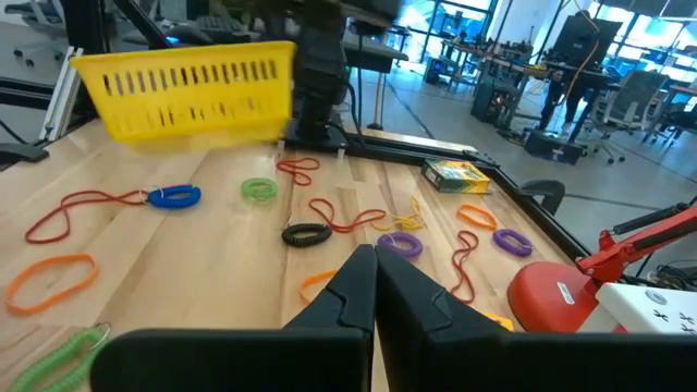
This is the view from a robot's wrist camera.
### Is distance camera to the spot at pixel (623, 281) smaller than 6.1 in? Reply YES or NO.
NO

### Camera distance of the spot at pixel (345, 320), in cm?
6.1 cm or so.

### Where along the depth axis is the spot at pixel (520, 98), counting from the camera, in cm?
420.5 cm, roughly.

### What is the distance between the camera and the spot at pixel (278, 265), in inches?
Somewhere near 14.1 in.

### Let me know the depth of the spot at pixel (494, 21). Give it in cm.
It's 407.6 cm away.

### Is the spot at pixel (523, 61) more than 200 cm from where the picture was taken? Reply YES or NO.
YES

